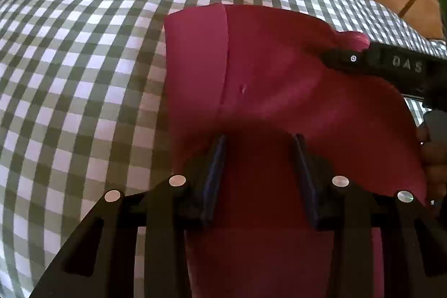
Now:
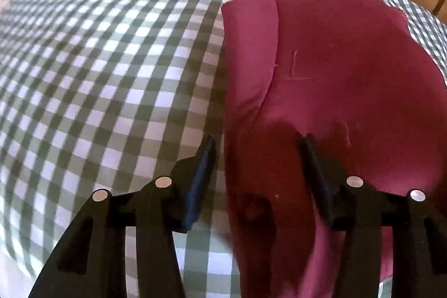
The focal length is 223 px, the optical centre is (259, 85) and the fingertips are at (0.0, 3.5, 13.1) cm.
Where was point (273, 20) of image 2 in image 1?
[222, 33]
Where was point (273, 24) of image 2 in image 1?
[221, 38]
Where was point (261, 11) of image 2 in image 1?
[207, 24]
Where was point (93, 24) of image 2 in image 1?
[33, 29]
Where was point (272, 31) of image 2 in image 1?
[221, 45]
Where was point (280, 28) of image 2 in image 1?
[230, 41]
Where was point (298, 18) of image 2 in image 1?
[250, 30]
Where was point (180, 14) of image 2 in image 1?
[125, 15]
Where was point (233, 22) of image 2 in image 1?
[174, 40]
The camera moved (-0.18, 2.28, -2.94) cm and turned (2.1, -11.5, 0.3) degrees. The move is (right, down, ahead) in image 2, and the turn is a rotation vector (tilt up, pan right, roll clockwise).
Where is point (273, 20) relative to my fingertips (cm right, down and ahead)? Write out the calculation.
Match in image 1: (222, 33)
Lens distortion: small
Corrected for the turn = (222, 33) rotated by (-2.1, 11.5, -0.3) degrees = (267, 42)
Parallax in y = 42 - 20 = 22 px
Pixels from centre = 42 - 85 = -43 px
Depth = (focal length · move down - pixels from centre · move ahead) / parallax = (223 · 2.28 - (-43) · (-2.94)) / 22 = (508.44 - 126.42) / 22 = 382.02 / 22 = 17.4 cm
Right of the camera ≈ 1.2 cm
Down from the camera ≈ -5.3 cm
Offset = (right, down, depth) - fingertips = (1.2, -5.3, 17.4) - (0.0, 3.5, 13.1) = (1.2, -8.8, 4.3) cm
Between the fingers? no
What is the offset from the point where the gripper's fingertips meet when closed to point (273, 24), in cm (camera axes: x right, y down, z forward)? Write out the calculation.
Match in image 1: (221, 38)
Lens distortion: small
Corrected for the turn = (221, 38) rotated by (-2.1, 11.5, -0.3) degrees = (266, 47)
Parallax in y = 47 - 24 = 23 px
Pixels from centre = 47 - 85 = -38 px
Depth = (focal length · move down - pixels from centre · move ahead) / parallax = (223 · 2.28 - (-38) · (-2.94)) / 23 = (508.44 - 111.72) / 23 = 396.72 / 23 = 17.2 cm
Right of the camera = (x - centre x) · depth / focal length = (273 - 259) · 17.2 / 223 = 1.1 cm
Down from the camera = (y - centre y) · depth / focal length = (24 - 85) · 17.2 / 223 = -4.7 cm
Offset = (right, down, depth) - fingertips = (1.1, -4.7, 17.2) - (0.0, 3.5, 13.1) = (1.1, -8.2, 4.1) cm
Between the fingers? no
